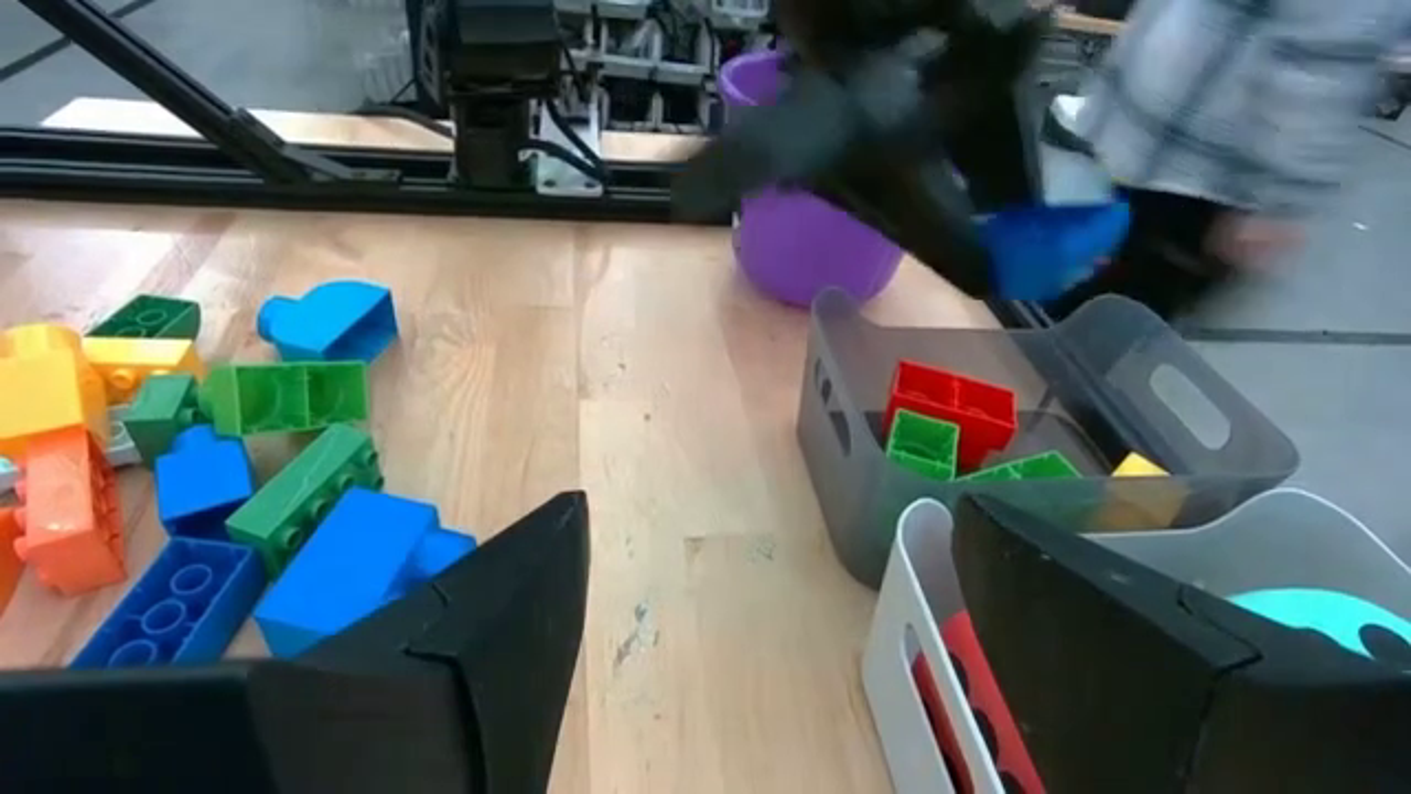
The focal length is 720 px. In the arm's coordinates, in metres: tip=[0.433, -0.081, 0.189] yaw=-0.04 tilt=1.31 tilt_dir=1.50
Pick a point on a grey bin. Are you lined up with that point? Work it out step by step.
Grey bin: pixel (1202, 420)
Where the gripper would land if lowered vertically: below the picture
Offset right in the picture ≈ 0.243 m
Offset up in the picture ≈ 0.200 m
Picture right, in the arm's axes = (cos(yaw), sin(yaw)) = (cos(-0.04), sin(-0.04)) = (0.999, -0.040)
Picture up, in the arm's axes = (-sin(yaw), cos(yaw)) = (0.040, 0.999)
Move = offset right × picture right + offset up × picture up = 0.243 × (0.999, -0.040) + 0.200 × (0.040, 0.999) = (0.251, 0.190) m
New position = tip + move = (0.433, -0.081) + (0.251, 0.190) = (0.684, 0.109) m
Distance to move = √(0.251² + 0.190²) = 0.315 m
Lined up (within 0.02 m)? 0.315 ≥ 0.02, so no
